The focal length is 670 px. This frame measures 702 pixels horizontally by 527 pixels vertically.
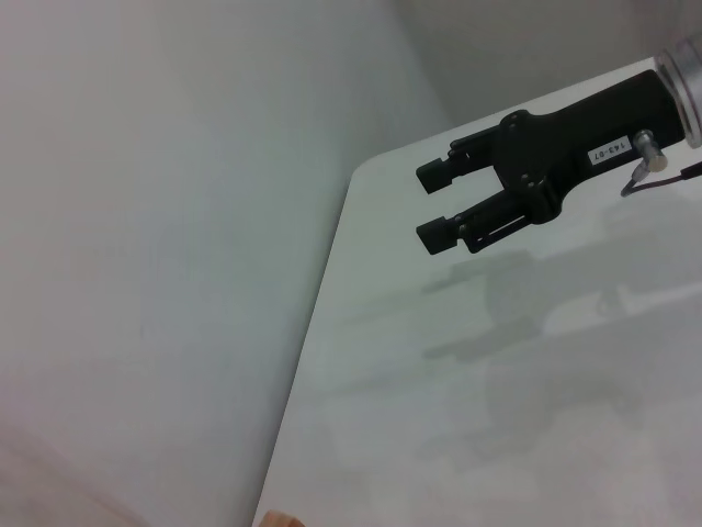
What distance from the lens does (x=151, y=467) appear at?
1.281ft

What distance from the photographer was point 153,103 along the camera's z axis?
452mm

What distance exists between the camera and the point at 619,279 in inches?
17.49

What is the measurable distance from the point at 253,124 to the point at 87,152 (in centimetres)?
19.0

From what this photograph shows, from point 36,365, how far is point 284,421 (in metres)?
0.20

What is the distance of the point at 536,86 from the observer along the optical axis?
103.2cm

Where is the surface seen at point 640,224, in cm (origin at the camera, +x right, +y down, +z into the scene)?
(20.6, -3.1, 47.0)

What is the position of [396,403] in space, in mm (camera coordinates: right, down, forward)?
(35, 93, 459)

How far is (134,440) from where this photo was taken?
38.3 cm

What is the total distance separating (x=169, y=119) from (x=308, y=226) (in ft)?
0.60

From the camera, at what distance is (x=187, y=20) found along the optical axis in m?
0.51

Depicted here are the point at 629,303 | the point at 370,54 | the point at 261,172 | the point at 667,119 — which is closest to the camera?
the point at 667,119

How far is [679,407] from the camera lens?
0.36 metres

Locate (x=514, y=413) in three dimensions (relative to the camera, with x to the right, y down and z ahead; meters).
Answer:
(0.103, 0.088, 0.408)

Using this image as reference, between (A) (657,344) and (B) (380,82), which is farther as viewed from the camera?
(B) (380,82)

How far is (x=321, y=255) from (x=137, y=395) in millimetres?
266

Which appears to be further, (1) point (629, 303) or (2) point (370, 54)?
(2) point (370, 54)

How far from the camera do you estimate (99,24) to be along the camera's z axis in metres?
0.42

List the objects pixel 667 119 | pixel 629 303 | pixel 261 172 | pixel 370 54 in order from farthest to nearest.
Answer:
1. pixel 370 54
2. pixel 261 172
3. pixel 629 303
4. pixel 667 119

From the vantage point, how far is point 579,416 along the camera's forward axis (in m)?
0.39

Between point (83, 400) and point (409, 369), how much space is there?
0.22m

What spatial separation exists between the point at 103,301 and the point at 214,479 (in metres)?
0.14

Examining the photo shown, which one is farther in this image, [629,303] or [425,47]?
[425,47]
